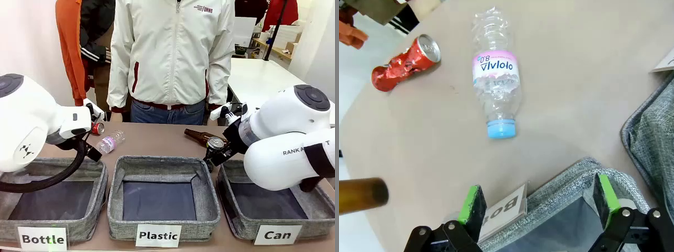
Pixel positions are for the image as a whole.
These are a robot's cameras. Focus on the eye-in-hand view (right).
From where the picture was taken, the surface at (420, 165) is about 29 cm away.
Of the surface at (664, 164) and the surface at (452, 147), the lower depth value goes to the surface at (664, 164).
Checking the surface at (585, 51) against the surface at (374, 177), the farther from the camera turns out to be the surface at (374, 177).
